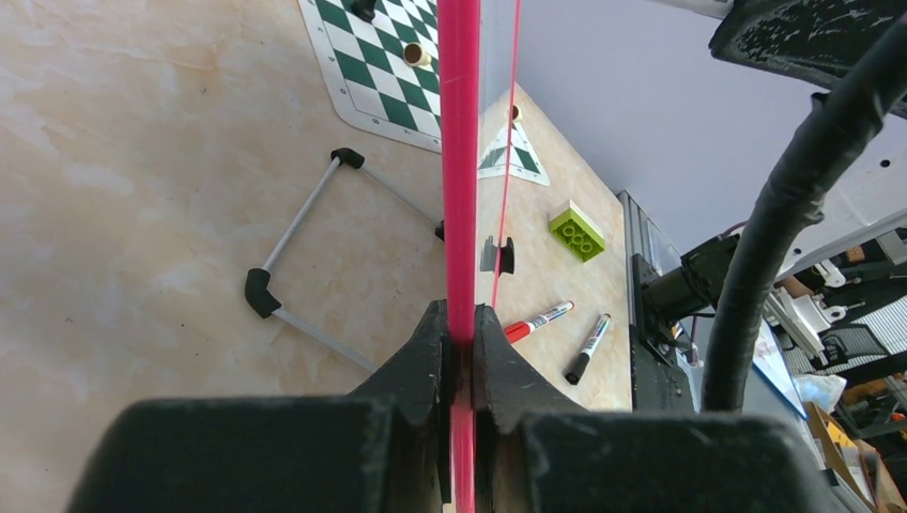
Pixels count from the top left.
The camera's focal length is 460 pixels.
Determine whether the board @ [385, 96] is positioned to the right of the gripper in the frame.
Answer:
No.
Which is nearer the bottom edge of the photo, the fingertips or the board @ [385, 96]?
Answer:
The fingertips.
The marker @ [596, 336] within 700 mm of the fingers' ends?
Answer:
Yes.
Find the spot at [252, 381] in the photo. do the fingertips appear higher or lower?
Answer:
Higher.
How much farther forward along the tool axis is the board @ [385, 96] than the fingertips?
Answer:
309 mm.
